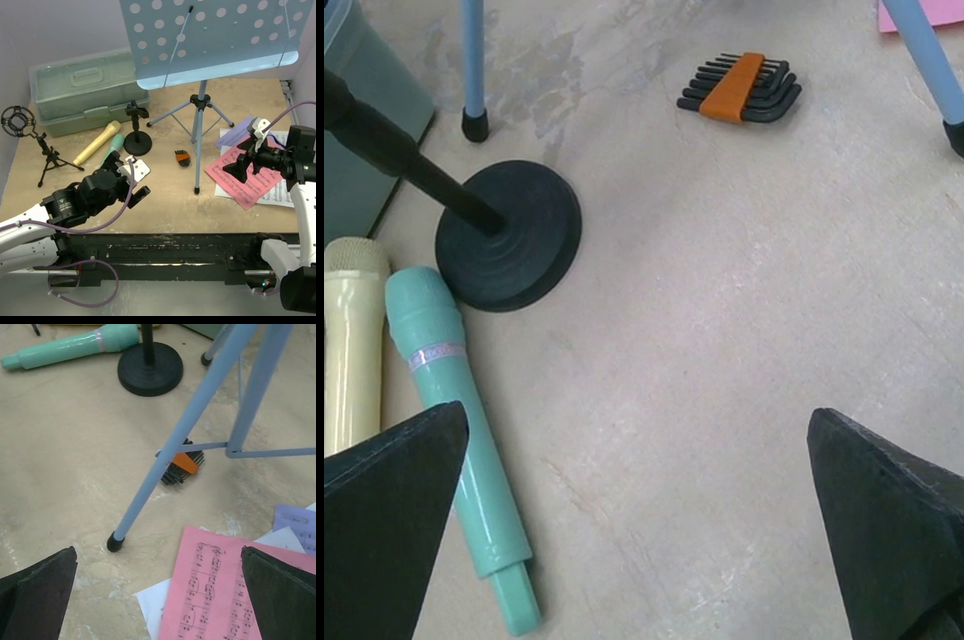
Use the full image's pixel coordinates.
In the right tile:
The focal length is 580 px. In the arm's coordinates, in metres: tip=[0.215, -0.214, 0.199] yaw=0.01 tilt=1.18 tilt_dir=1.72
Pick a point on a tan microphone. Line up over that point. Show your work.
Tan microphone: pixel (351, 340)
Going straight down, the gripper lands at: (757, 468)
Offset right in the picture ≈ -0.262 m
Offset up in the picture ≈ 0.086 m
Picture right, in the arm's axes = (cos(yaw), sin(yaw)) = (cos(0.01), sin(0.01)) = (1.000, 0.010)
Picture up, in the arm's axes = (-sin(yaw), cos(yaw)) = (-0.010, 1.000)
Move = offset right × picture right + offset up × picture up = -0.262 × (1.000, 0.010) + 0.086 × (-0.010, 1.000) = (-0.263, 0.083) m
Target = tip + move = (0.215, -0.214) + (-0.263, 0.083) = (-0.048, -0.131) m
Length of the move = √((-0.263)² + 0.083²) = 0.276 m
Lined up before the move (within 0.02 m)? 0.276 ≥ 0.02, so no
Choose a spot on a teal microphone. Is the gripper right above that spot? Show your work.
Teal microphone: pixel (483, 483)
Going straight down, the gripper lands at: (757, 468)
Offset right in the picture ≈ -0.154 m
Offset up in the picture ≈ -0.007 m
Picture right, in the arm's axes = (cos(yaw), sin(yaw)) = (cos(0.01), sin(0.01)) = (1.000, 0.010)
Picture up, in the arm's axes = (-sin(yaw), cos(yaw)) = (-0.010, 1.000)
Move = offset right × picture right + offset up × picture up = -0.154 × (1.000, 0.010) + (-0.007) × (-0.010, 1.000) = (-0.154, -0.009) m
Target = tip + move = (0.215, -0.214) + (-0.154, -0.009) = (0.061, -0.223) m
Length of the move = √((-0.154)² + (-0.009)²) = 0.154 m
Lined up (within 0.02 m)? 0.154 ≥ 0.02, so no
